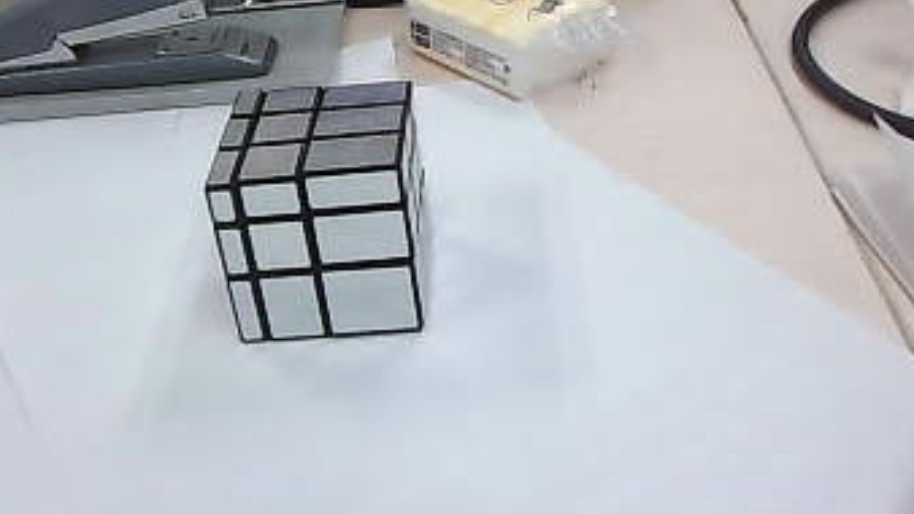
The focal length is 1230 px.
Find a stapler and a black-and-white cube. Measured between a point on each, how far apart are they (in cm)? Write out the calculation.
Stapler: pixel (136, 25), depth: about 53.1 cm
Black-and-white cube: pixel (315, 174), depth: about 35.1 cm
Offset across the image: about 10.5 cm
Depth offset = 53.1 - 35.1 = 18.0 cm
Distance = sqrt(offset across the image^2 + depth offset^2) = sqrt(10.5^2 + 18.0^2) = 20.8 cm
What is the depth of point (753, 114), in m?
0.47
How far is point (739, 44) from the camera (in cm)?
52.1
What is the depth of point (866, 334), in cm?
35.1
